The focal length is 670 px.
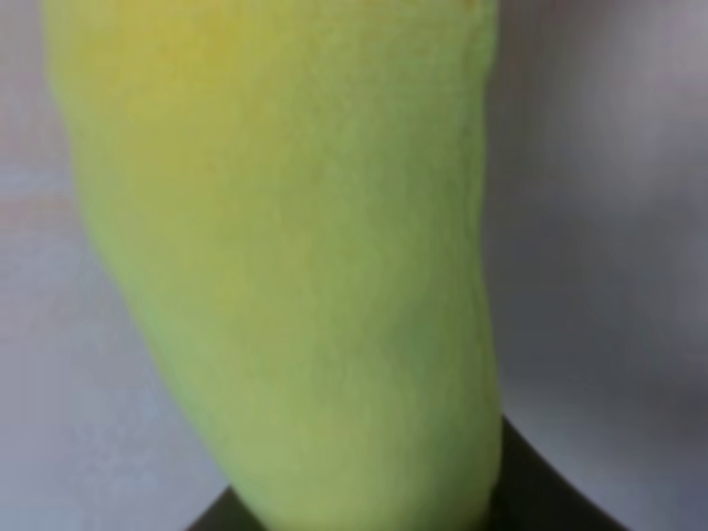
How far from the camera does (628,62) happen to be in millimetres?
217

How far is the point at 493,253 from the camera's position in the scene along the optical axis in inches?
9.24

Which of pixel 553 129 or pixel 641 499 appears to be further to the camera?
pixel 641 499

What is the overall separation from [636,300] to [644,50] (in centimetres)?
8.7

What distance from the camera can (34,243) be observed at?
219mm

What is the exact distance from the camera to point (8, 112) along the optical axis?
205 millimetres

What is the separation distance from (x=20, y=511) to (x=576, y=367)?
214 millimetres

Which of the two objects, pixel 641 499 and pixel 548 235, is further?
pixel 641 499

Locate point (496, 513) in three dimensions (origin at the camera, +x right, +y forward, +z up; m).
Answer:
(0.016, 0.082, -0.030)

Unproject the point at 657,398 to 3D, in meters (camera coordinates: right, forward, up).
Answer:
(0.115, 0.261, -0.050)

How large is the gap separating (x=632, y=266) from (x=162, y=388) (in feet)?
0.568

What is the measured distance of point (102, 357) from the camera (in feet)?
0.769

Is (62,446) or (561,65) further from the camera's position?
(62,446)

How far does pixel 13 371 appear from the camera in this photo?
0.233 m

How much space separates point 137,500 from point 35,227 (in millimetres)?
109

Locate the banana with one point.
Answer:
[310, 266]

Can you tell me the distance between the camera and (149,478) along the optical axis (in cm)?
25.2

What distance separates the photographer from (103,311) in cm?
22.9
